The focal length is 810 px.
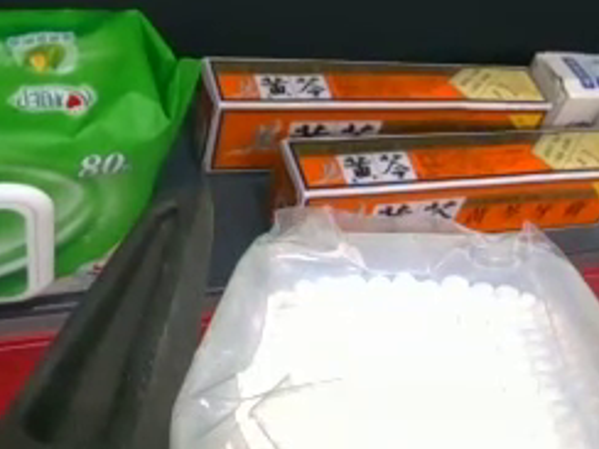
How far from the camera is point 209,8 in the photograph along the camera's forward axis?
0.515 meters

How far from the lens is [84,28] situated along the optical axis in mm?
295

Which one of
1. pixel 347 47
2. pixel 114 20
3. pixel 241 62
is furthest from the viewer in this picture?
pixel 347 47

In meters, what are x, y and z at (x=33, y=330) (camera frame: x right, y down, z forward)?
(-0.103, 0.041, 0.322)

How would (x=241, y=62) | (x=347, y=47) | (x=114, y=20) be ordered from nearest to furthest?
(x=114, y=20)
(x=241, y=62)
(x=347, y=47)

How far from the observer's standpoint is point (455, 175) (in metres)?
0.374

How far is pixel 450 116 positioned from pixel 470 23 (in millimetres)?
183

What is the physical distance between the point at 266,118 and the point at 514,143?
124 millimetres

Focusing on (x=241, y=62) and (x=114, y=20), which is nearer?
(x=114, y=20)

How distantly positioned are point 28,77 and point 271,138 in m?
0.139

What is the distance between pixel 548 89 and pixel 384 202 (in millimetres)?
143

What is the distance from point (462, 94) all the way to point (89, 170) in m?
0.216

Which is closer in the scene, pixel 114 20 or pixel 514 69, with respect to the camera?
pixel 114 20

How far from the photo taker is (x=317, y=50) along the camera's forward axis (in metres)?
0.514

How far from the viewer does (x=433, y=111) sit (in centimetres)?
40.9

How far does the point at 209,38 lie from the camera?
497 millimetres

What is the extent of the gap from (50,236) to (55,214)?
0.011 metres

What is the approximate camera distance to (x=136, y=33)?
29.3cm

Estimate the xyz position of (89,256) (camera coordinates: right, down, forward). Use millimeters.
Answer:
(-78, 12, 309)

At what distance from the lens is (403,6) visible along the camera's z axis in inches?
22.18

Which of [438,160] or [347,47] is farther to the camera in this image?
[347,47]

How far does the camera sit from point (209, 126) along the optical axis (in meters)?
0.384

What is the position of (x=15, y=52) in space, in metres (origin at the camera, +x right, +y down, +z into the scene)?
(-0.096, -0.058, 0.282)
